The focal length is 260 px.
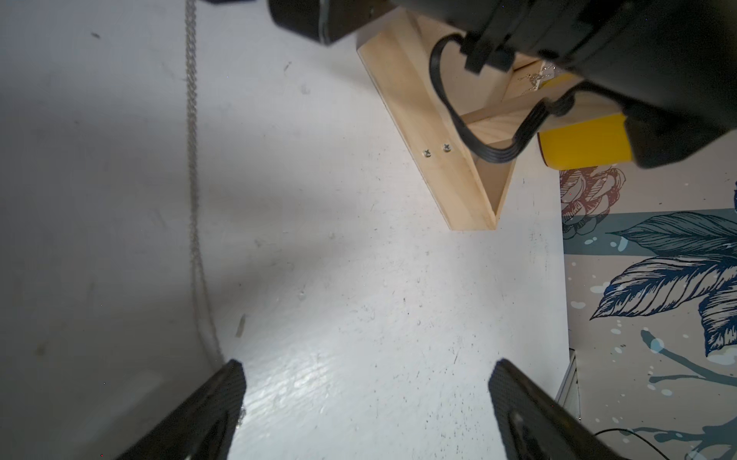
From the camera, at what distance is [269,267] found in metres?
0.114

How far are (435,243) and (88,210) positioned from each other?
0.191m

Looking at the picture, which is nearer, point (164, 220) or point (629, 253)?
point (164, 220)

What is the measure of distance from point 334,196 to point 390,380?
0.116 metres

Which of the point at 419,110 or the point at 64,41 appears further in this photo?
the point at 419,110

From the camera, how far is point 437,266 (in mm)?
209

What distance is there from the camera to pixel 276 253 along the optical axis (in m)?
0.116

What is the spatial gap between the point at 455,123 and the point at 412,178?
0.175 feet

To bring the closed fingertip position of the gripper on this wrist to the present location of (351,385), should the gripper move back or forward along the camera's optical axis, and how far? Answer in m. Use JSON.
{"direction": "forward", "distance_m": 0.048}

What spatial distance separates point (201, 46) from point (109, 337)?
99 mm

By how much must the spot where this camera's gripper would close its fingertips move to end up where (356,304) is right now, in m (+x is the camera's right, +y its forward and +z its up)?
(-0.006, 0.053, 0.008)

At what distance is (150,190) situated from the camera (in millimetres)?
87

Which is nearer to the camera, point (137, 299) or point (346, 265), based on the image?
point (137, 299)

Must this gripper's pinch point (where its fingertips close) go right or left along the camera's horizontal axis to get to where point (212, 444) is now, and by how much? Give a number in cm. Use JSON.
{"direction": "left", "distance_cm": 4.8}

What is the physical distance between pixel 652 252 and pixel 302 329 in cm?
71.5

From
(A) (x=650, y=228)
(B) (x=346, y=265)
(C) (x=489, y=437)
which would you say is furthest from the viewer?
(A) (x=650, y=228)

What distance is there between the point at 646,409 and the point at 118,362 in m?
0.866

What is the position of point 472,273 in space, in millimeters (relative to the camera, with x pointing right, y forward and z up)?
(103, 252, -44)

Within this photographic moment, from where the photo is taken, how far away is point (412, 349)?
0.183 m

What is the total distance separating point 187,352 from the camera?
0.303ft

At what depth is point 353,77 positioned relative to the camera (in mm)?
152

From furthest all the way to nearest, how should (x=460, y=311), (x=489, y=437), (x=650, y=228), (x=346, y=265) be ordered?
(x=650, y=228) > (x=489, y=437) > (x=460, y=311) > (x=346, y=265)

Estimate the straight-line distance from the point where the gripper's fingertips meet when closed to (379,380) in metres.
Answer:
0.075

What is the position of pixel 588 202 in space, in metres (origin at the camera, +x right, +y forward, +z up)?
(0.504, 0.587, 0.048)

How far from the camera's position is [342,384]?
0.139m

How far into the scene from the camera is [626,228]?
1.775 feet

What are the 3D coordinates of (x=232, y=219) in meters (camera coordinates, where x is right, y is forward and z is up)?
(-0.054, 0.104, 0.002)
